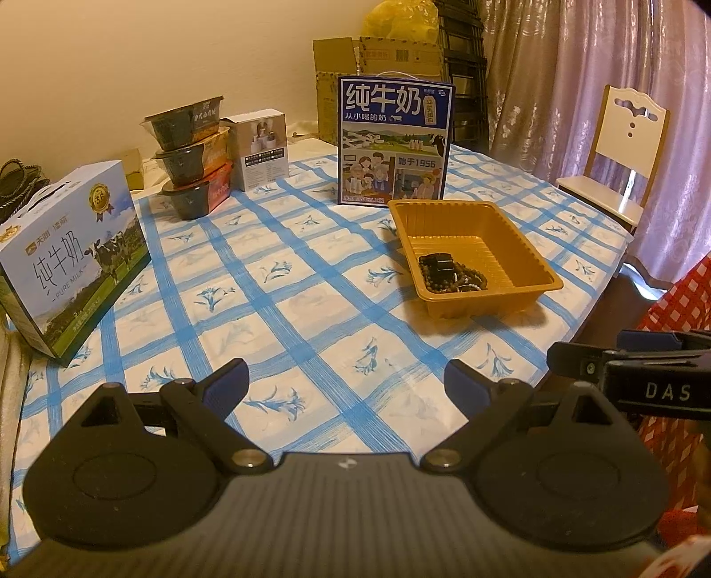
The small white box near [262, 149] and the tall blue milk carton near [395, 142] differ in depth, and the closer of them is the tall blue milk carton.
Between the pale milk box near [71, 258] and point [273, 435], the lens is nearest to point [273, 435].
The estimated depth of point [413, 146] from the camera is 24.2in.
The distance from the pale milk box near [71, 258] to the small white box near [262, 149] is 20.9in.
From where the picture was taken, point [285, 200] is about 28.8in away.
